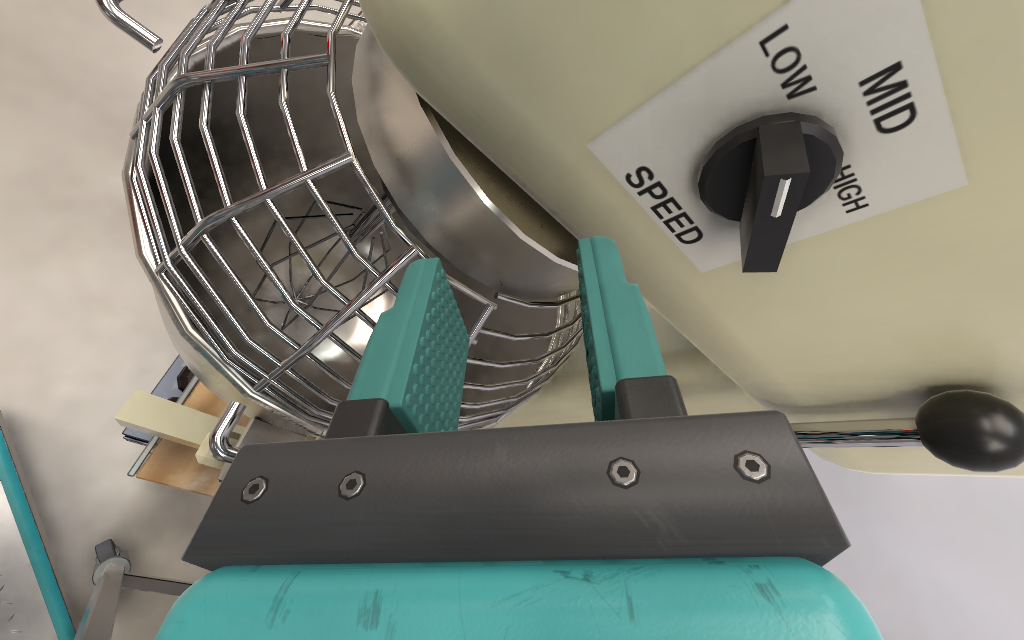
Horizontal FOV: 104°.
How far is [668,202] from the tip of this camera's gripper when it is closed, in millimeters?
75

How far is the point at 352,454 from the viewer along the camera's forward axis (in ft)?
0.229

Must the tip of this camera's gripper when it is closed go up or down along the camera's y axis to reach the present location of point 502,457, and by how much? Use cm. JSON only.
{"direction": "down", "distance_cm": 3.0}

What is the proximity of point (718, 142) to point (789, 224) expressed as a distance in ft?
0.112

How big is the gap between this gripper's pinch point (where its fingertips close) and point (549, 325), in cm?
36.1

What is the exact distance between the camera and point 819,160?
0.121 metres

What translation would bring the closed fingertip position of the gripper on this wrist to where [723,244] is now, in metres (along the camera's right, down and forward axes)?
(0.087, -0.023, 0.038)

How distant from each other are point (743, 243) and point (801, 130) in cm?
3.7

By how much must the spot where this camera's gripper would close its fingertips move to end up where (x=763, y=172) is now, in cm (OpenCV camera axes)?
(6.5, -3.1, -2.3)

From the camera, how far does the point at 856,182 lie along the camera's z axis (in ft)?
0.437

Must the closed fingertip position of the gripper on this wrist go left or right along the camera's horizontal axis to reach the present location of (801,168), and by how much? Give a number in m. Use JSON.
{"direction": "right", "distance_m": 0.073}

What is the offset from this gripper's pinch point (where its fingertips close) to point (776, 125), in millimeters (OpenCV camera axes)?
(74, -47, -16)

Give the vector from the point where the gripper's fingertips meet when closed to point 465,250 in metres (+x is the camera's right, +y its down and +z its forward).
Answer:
(-0.027, -0.030, 0.090)

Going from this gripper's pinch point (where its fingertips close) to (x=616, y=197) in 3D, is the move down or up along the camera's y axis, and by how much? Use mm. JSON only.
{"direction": "up", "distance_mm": 41}

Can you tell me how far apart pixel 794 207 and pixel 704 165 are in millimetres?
32

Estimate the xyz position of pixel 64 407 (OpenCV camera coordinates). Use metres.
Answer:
(-1.047, 0.205, 0.944)

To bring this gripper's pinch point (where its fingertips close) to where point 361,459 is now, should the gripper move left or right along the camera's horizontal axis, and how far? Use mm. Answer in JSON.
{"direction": "left", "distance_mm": 27}

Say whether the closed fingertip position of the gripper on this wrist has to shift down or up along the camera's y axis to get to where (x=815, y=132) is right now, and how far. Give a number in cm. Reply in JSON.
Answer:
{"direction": "up", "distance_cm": 4.5}

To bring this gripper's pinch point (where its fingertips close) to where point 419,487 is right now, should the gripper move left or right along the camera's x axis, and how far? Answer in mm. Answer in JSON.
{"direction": "left", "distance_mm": 16}

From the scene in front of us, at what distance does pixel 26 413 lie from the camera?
905mm
